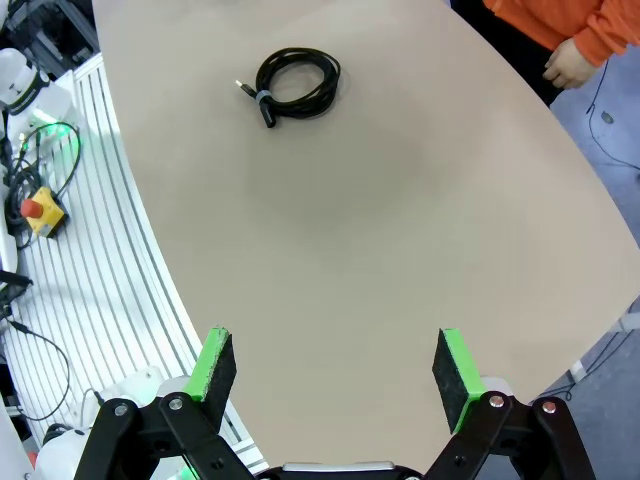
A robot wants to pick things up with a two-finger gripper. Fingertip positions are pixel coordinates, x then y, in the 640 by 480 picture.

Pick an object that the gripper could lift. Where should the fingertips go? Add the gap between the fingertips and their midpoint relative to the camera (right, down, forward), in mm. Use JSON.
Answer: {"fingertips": [[249, 114], [284, 96]], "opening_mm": 55, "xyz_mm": [-78, -201, 485]}

